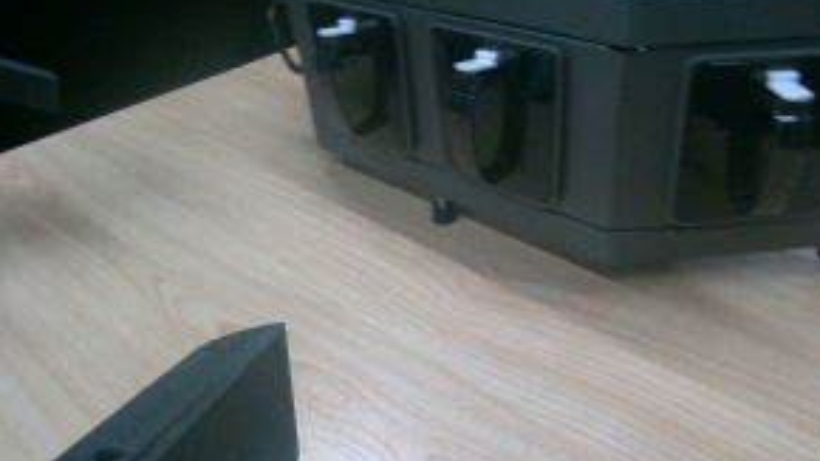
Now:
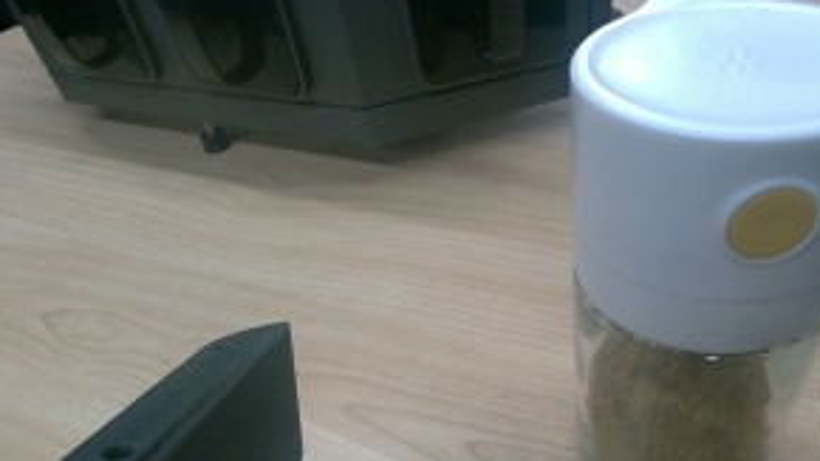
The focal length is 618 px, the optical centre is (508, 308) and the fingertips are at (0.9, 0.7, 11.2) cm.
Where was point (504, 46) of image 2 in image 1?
[768, 204]
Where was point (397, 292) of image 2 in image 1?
[613, 430]
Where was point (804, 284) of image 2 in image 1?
out of view
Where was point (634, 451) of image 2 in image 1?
out of view
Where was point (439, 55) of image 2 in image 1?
[691, 193]
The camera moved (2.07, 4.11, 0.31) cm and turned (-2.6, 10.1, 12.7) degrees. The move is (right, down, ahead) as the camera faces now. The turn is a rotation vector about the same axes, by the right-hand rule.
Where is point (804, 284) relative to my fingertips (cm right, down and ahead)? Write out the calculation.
Same point in image 1: out of view, so can't triangulate
Estimated depth ≈ 12.1 cm
Right of the camera = (x − centre x) × depth / focal length = (804 − 508) × 12.1 / 618 = 5.8 cm
Down from the camera = (y − centre y) × depth / focal length = (284 − 308) × 12.1 / 618 = -0.5 cm
Offset = (right, down, depth) − fingertips = (5.8, -0.5, 12.1) − (0.9, 0.7, 11.2) = (4.9, -1.2, 0.9) cm
Between the fingers? maybe
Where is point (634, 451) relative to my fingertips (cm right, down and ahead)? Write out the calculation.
Same point in image 1: out of view, so can't triangulate
Estimated depth ≈ 17.1 cm
Right of the camera = (x − centre x) × depth / focal length = (634 − 508) × 17.1 / 618 = 3.5 cm
Down from the camera = (y − centre y) × depth / focal length = (451 − 308) × 17.1 / 618 = 4.0 cm
Offset = (right, down, depth) − fingertips = (3.5, 4.0, 17.1) − (0.9, 0.7, 11.2) = (2.6, 3.3, 5.9) cm
Between the fingers? no
